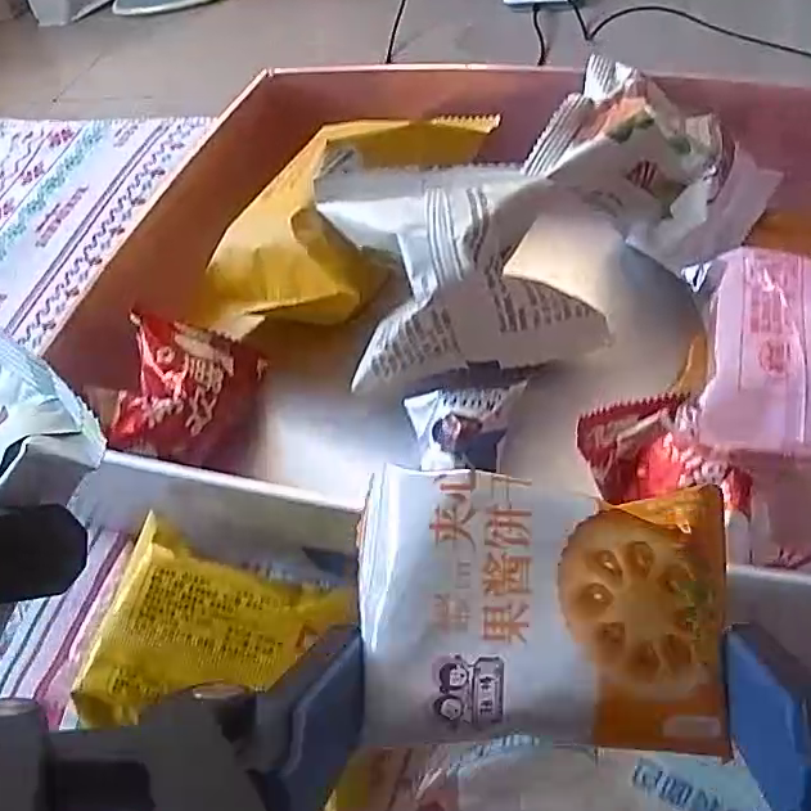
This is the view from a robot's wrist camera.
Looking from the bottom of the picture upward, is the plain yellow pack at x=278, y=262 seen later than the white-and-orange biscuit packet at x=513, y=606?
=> Yes
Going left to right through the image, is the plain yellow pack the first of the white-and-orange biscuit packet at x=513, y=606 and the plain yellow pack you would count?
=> Yes
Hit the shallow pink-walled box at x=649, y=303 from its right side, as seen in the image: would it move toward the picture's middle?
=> Yes
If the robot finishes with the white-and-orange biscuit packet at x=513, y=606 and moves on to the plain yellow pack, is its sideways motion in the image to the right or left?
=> Left
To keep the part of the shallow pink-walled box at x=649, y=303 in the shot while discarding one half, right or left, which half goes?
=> Left
